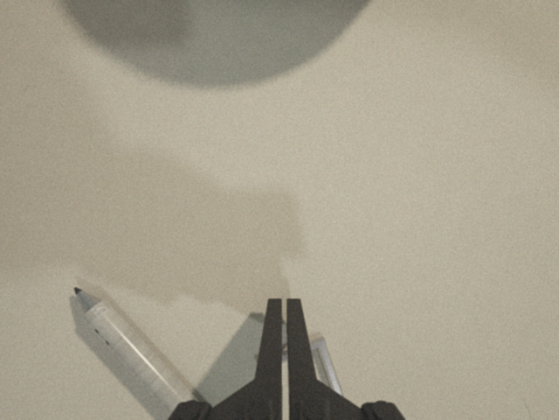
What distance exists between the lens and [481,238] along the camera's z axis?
0.385ft

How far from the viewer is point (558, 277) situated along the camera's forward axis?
0.12m

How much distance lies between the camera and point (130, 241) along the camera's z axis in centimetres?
11.2

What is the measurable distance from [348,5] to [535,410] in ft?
0.60

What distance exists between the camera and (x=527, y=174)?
120 mm

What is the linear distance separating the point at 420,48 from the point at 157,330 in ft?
0.52

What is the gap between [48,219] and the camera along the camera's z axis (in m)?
0.11

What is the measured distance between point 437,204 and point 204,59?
115 mm

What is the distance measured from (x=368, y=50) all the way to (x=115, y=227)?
0.13 meters

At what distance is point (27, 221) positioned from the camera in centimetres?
11.1

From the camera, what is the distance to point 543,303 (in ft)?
0.38

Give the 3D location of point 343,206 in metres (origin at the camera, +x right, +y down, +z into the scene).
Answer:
(0.026, -0.001, 0.116)

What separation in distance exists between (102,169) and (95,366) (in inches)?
2.98

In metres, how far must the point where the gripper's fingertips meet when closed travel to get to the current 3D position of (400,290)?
0.05

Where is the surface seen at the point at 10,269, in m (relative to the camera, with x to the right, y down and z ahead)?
(-0.104, 0.023, 0.110)

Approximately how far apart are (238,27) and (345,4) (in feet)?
0.16

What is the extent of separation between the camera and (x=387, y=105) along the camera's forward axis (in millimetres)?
121

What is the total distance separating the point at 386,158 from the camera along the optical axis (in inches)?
4.67

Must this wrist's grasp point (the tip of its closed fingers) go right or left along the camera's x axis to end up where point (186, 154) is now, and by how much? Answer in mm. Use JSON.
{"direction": "left", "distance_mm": 40}

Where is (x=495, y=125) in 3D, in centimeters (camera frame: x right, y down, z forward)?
(9.3, -3.6, 12.2)

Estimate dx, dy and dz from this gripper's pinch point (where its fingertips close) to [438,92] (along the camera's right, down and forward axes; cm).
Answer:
(6.6, -9.0, 1.5)
